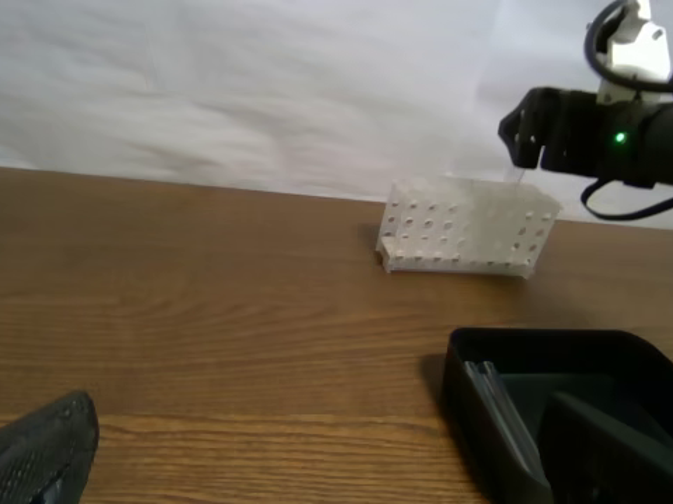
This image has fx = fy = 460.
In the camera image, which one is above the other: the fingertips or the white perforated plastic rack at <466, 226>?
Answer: The white perforated plastic rack at <466, 226> appears above the fingertips in the camera image.
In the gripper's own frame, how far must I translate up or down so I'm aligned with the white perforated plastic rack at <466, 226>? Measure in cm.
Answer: It's 11.8 cm down in the gripper's frame.
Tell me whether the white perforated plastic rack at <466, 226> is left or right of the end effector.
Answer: Should be right.
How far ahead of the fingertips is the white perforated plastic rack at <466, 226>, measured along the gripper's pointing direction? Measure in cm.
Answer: That'd be 38.6 cm.
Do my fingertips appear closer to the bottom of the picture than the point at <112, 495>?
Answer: No.
